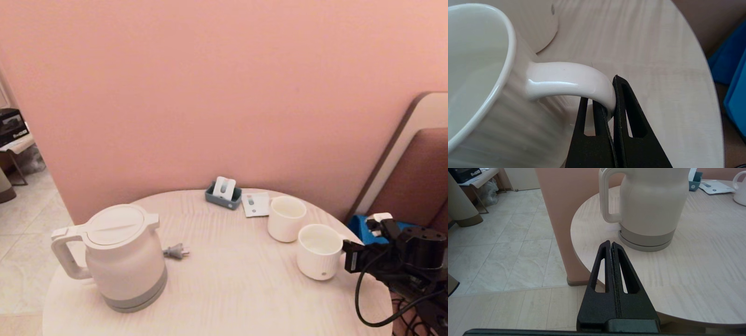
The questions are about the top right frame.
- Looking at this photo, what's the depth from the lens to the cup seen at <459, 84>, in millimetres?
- 122 mm
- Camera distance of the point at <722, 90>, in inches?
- 18.7 in
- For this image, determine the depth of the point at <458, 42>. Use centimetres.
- 10.8 cm
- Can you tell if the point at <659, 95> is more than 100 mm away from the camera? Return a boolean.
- True
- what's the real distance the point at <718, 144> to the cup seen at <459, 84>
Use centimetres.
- 19.8 cm
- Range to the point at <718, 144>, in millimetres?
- 145 mm
